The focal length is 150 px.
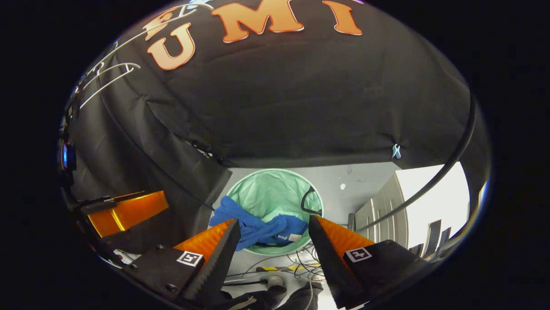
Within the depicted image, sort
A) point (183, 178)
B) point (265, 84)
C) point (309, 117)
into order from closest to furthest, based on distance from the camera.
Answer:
point (265, 84) → point (309, 117) → point (183, 178)

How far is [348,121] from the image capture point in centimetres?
77.8

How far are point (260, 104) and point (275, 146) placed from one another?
0.379m

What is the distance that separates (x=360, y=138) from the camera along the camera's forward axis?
870mm

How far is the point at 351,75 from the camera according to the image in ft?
1.799

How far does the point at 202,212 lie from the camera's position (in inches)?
40.73

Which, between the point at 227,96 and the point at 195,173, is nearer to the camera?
the point at 227,96

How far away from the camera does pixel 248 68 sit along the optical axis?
1.859 ft

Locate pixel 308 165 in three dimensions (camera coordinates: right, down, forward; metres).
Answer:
(0.264, 0.092, 1.114)

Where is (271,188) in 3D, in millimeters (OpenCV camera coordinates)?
(-18, 195, 733)

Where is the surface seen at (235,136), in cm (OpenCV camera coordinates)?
(-26.3, -14.4, 95.0)

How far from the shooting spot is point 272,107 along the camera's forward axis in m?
0.756

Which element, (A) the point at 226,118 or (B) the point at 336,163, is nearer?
(A) the point at 226,118

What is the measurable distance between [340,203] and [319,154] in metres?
0.428

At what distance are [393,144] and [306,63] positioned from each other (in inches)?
36.60

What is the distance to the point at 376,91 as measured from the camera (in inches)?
22.82

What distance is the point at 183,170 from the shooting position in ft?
3.254

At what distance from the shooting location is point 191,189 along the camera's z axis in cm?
102.6

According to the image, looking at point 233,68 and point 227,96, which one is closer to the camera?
point 233,68

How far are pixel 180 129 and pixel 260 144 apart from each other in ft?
1.970

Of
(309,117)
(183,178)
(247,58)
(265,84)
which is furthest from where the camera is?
(183,178)

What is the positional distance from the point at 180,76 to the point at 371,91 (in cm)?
103.6

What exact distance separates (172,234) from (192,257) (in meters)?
1.161
